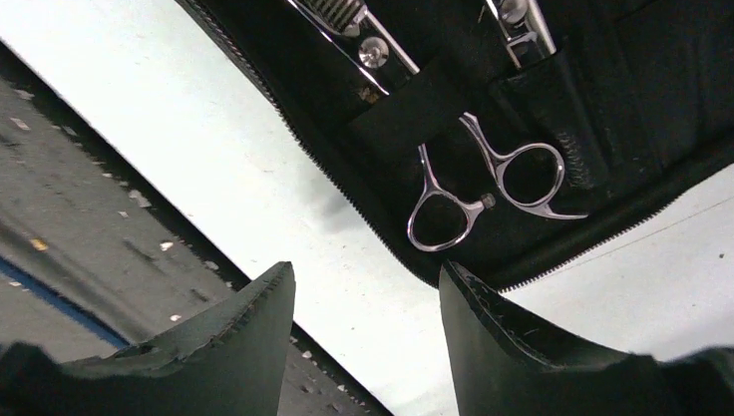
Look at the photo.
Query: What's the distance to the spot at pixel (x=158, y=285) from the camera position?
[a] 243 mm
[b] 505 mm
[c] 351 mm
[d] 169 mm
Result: [d] 169 mm
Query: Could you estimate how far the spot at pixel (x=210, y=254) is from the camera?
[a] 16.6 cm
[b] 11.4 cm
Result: [a] 16.6 cm
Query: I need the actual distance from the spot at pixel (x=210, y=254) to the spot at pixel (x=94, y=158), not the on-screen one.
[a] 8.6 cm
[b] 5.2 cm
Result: [b] 5.2 cm
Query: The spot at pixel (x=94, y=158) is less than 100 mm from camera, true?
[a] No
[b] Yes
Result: [a] No
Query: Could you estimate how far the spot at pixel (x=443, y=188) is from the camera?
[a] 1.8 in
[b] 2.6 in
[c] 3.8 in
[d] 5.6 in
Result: [d] 5.6 in
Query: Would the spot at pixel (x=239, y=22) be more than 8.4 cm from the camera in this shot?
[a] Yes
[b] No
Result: [a] Yes
